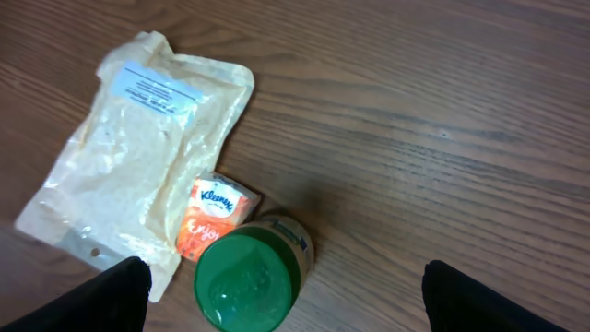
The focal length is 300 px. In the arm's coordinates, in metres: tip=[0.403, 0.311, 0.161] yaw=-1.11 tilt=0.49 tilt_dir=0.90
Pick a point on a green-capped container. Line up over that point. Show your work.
Green-capped container: at (254, 263)
Where the gripper would land: (335, 208)
Error right in the image ≈ -0.042 m
Error up in the image ≈ -0.025 m
Image right, in the arm's axes = (cos(yaw), sin(yaw)) = (cos(-1.11), sin(-1.11)) = (0.445, -0.896)
Image up, in the arm's axes = (-sin(yaw), cos(yaw)) = (0.896, 0.445)
Move = error right × image right + error up × image up = -0.042 × (0.445, -0.896) + (-0.025) × (0.896, 0.445) = (-0.041, 0.027) m
New position = tip + move = (0.403, 0.311) + (-0.041, 0.027) = (0.362, 0.338) m
Distance to move = √((-0.041)² + 0.027²) = 0.049 m
Lined up to begin with (within 0.02 m)? 0.049 ≥ 0.02, so no
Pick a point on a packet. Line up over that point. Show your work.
Packet: at (222, 202)
Where the gripper would land: (335, 208)
Error right in the image ≈ -0.090 m
Error up in the image ≈ 0.006 m
Image right, in the arm's axes = (cos(yaw), sin(yaw)) = (cos(-1.11), sin(-1.11)) = (0.445, -0.896)
Image up, in the arm's axes = (-sin(yaw), cos(yaw)) = (0.896, 0.445)
Move = error right × image right + error up × image up = -0.090 × (0.445, -0.896) + 0.006 × (0.896, 0.445) = (-0.035, 0.083) m
New position = tip + move = (0.403, 0.311) + (-0.035, 0.083) = (0.368, 0.394) m
Distance to move = √((-0.035)² + 0.083²) = 0.090 m
Lined up to begin with (within 0.02 m)? 0.090 ≥ 0.02, so no
